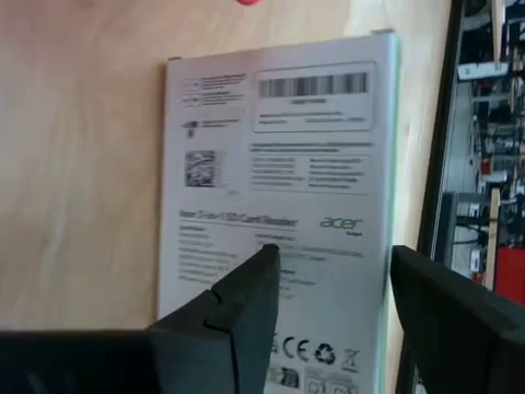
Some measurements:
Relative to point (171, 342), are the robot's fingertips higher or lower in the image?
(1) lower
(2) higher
(2)
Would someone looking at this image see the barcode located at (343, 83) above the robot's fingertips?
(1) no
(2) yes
(2)
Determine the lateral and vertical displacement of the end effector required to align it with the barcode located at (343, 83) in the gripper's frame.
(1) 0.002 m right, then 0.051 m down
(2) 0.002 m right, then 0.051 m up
(2)
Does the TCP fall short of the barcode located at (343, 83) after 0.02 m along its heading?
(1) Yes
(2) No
(2)
